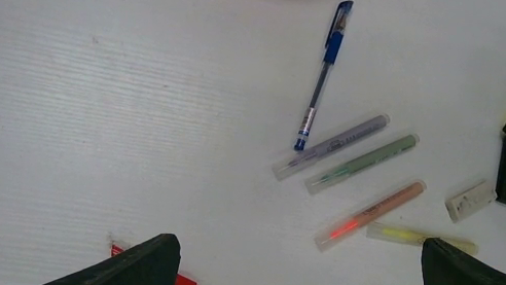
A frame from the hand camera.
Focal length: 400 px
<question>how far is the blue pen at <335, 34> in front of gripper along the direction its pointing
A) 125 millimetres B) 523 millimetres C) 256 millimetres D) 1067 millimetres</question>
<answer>C</answer>
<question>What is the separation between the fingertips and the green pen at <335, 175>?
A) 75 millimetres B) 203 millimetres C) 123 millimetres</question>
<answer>B</answer>
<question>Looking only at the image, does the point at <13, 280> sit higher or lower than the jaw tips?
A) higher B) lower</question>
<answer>B</answer>
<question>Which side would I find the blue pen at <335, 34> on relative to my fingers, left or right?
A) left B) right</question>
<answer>B</answer>
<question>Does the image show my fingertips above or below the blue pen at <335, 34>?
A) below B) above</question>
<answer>A</answer>
